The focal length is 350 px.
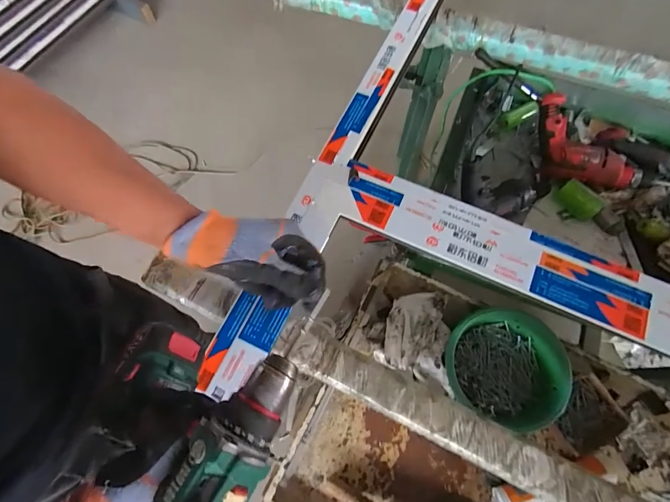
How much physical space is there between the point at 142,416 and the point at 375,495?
515 millimetres

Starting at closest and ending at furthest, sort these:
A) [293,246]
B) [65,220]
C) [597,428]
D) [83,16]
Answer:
[293,246] < [597,428] < [65,220] < [83,16]

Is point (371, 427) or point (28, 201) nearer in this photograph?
point (371, 427)

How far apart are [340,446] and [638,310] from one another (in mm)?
554

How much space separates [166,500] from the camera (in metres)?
0.24

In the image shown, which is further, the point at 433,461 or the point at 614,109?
the point at 614,109

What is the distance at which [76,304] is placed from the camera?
0.42 meters

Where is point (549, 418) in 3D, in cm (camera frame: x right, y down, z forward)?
(39.9, 31.2, 65.4)

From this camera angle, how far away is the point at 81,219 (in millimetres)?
1566

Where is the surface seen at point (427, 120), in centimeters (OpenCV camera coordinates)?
(26.6, -37.5, 101.0)

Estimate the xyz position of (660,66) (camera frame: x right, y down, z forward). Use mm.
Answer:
(671, -382, 724)

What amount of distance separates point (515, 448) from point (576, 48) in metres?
0.78

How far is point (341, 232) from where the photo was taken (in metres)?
1.56

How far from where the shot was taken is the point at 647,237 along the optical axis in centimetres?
72.3

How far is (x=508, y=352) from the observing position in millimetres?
729

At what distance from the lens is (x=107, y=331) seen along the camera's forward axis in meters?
0.51

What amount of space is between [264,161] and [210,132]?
40.0 centimetres

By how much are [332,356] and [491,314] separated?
38.3cm

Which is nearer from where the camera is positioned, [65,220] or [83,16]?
[65,220]

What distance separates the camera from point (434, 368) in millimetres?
745

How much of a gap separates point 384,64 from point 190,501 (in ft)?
2.22

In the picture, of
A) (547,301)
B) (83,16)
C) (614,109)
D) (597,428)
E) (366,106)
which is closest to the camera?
(547,301)

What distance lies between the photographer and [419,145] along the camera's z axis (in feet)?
3.57
